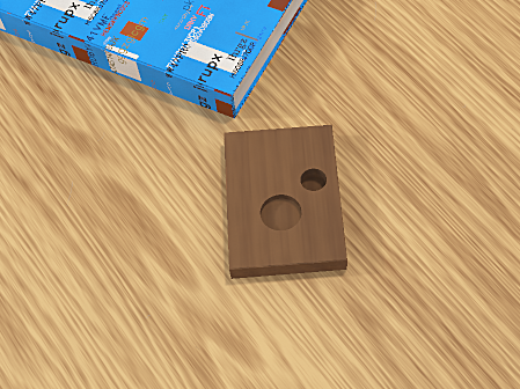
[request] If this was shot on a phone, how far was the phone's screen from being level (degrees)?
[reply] About 31 degrees
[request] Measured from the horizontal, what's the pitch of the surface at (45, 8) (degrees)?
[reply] About 0 degrees
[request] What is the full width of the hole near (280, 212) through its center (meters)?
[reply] About 0.02 meters
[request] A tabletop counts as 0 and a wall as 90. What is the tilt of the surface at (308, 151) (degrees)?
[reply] About 0 degrees
